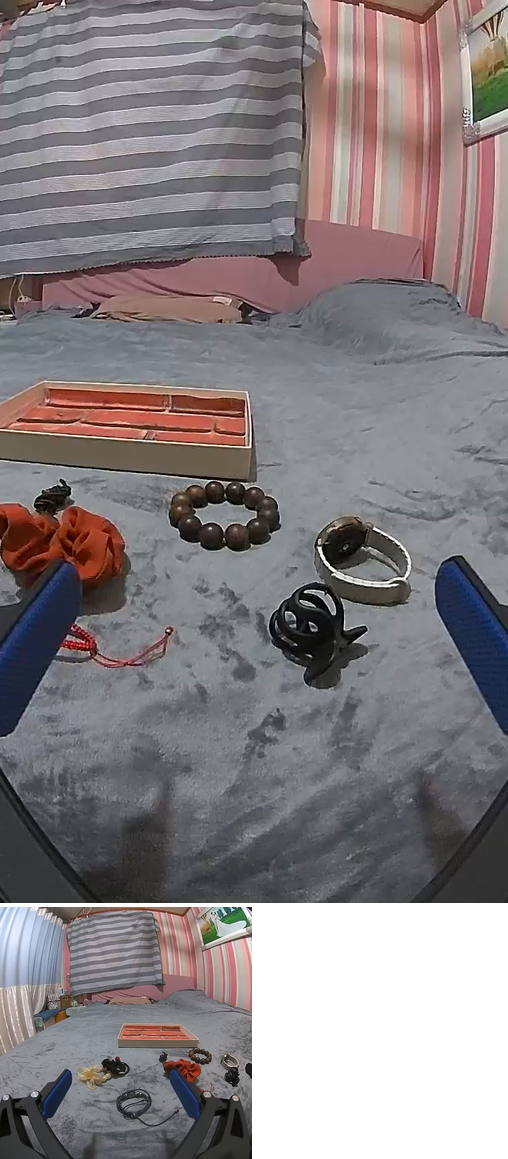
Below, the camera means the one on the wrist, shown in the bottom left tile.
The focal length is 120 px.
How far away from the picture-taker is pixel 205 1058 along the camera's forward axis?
33.6 centimetres

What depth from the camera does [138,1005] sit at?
1.601 meters

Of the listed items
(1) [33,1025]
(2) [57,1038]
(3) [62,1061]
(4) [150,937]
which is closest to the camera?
(3) [62,1061]

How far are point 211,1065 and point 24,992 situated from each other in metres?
1.951

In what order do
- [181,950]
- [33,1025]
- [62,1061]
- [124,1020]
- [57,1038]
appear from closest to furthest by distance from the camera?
[62,1061] → [57,1038] → [124,1020] → [33,1025] → [181,950]

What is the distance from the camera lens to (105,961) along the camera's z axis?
6.087 feet

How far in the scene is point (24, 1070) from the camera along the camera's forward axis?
27.7 cm

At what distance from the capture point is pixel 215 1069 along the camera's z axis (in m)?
0.293

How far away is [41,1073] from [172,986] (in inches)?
88.71

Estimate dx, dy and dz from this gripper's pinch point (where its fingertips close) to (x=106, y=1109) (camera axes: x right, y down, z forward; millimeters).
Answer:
(-29, 112, 65)

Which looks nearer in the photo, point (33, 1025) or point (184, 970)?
point (33, 1025)

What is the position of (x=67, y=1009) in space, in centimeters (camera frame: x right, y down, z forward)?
(-105.9, -43.8, 196.9)

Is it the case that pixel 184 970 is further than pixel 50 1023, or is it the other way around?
pixel 184 970

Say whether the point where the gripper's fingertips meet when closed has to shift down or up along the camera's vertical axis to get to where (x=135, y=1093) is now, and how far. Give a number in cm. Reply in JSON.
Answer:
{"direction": "down", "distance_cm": 8.9}

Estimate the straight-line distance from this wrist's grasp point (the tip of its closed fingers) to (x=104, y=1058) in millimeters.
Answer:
266

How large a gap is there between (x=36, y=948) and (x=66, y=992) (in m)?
1.145

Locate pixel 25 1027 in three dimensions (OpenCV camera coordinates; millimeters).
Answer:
(-1374, -81, 1204)

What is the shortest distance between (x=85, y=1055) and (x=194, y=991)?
2.009 m

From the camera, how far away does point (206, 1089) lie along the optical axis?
0.734 ft

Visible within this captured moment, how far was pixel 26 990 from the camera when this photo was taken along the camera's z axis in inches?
44.34

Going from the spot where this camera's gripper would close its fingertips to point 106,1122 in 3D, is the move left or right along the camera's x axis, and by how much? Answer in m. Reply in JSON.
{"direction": "left", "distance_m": 0.025}

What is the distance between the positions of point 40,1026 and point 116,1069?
1729mm

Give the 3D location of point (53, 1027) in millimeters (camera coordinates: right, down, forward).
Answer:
(-522, -41, 742)

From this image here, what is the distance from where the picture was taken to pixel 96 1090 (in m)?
0.247

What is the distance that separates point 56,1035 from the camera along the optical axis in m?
0.589

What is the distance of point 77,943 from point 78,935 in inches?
7.61

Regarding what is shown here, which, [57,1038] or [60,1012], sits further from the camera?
[60,1012]
